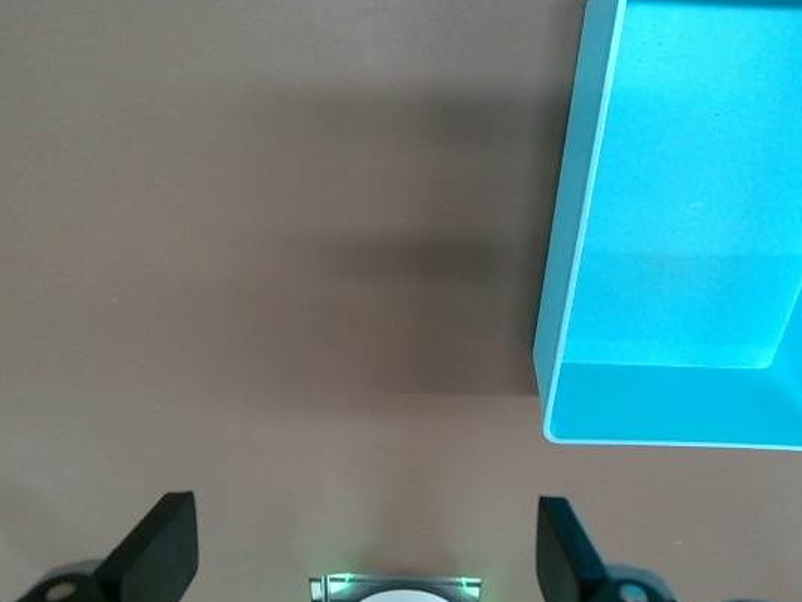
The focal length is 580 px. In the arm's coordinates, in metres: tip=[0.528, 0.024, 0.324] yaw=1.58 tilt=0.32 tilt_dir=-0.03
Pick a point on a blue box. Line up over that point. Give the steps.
Blue box: pixel (714, 298)
Spot straight below the gripper: (397, 202)
Gap right in the image: about 0.273 m
Gap up in the image: about -0.088 m
Image right, in the arm's axes = (cos(yaw), sin(yaw)) = (cos(1.58), sin(1.58)) = (-0.009, 1.000)
Image up, in the arm's axes = (-sin(yaw), cos(yaw)) = (-1.000, -0.009)
Move = gap right * image right + gap up * image up = 0.273 * (-0.009, 1.000) + (-0.088) * (-1.000, -0.009) = (0.086, 0.274) m
New position = tip + move = (0.528, 0.024) + (0.086, 0.274) = (0.614, 0.298) m
Length of the move = sqrt(0.086^2 + 0.274^2) = 0.287 m
Lined up to begin with (within 0.02 m)? 0.287 >= 0.02, so no
